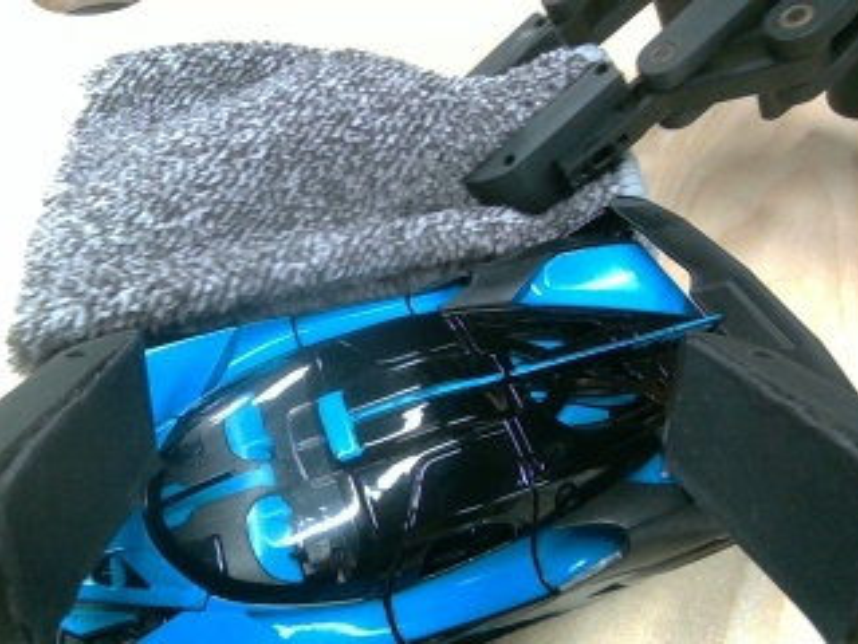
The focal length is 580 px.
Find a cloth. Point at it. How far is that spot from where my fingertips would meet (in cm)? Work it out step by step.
Where the fingertips would meet: at (401, 360), depth ≈ 11.4 cm
Cloth: at (293, 173), depth ≈ 12.2 cm
Forward = object depth - fingertip depth = 12.2 - 11.4 = 0.8 cm
Right of the fingertips ≈ -2.2 cm
Down from the fingertips ≈ -3.9 cm
Distance = √(forward² + right² + down²) = √(0.8² + (-2.2)² + (-3.9)²) = 4.5 cm
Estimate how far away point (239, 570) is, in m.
0.09
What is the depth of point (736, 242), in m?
0.17
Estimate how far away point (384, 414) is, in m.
0.09
